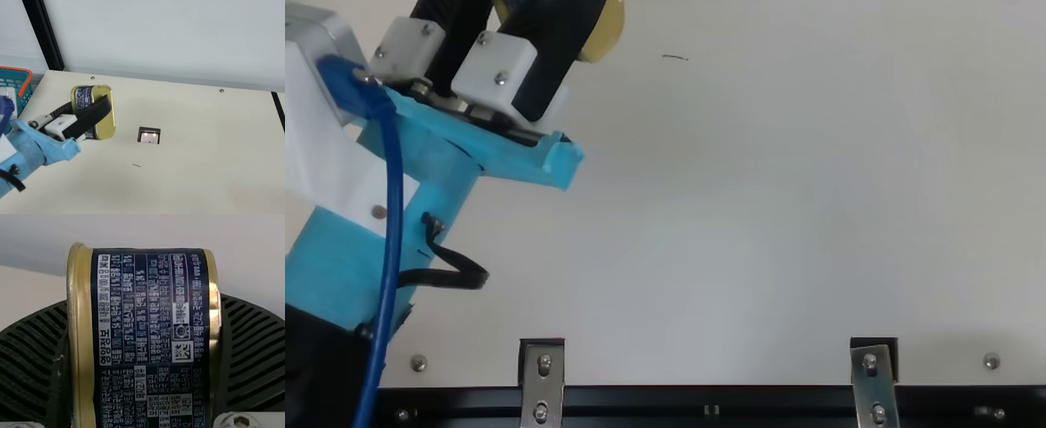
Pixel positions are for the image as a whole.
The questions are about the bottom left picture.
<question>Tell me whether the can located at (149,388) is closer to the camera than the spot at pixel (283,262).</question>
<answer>yes</answer>
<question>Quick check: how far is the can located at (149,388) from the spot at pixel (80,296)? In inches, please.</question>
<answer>1.4</answer>
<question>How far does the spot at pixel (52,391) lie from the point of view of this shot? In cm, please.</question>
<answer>8.8</answer>
